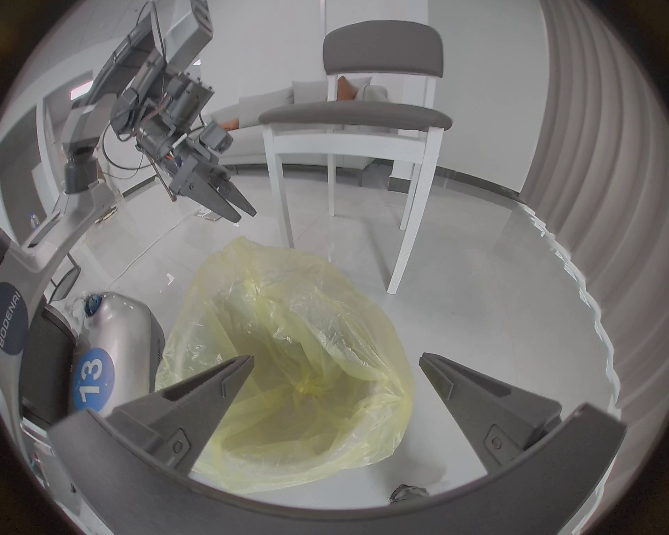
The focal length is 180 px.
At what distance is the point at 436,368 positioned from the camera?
7.3 cm

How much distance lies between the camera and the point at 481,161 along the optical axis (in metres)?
1.207

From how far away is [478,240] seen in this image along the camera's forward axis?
721 mm

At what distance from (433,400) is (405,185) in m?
1.135

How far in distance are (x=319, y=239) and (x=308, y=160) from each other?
771 millimetres

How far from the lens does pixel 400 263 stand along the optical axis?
1.422ft

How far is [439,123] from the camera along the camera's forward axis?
0.686 ft

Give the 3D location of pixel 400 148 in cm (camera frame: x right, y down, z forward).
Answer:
(11.5, -20.9, 27.0)

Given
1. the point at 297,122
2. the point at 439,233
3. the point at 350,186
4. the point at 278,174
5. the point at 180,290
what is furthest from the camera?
the point at 350,186

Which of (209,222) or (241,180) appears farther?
(241,180)

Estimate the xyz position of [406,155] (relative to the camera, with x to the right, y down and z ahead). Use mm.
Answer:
(126, -199, 275)

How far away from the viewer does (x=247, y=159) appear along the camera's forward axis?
1.301 meters

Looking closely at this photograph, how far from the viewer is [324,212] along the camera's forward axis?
883 millimetres

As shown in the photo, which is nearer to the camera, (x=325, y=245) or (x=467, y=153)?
(x=325, y=245)

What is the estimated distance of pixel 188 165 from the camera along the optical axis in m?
0.148

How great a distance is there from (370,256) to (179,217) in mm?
1208

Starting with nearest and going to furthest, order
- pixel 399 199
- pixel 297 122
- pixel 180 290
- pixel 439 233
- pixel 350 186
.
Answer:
pixel 297 122 < pixel 180 290 < pixel 439 233 < pixel 399 199 < pixel 350 186

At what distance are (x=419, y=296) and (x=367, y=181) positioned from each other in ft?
3.349

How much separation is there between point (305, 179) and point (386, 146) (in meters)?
1.144

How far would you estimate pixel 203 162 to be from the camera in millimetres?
174

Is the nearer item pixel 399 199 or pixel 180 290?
pixel 180 290

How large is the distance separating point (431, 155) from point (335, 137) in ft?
0.580

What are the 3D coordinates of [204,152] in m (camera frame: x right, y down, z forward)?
(-0.170, -0.151, 0.179)
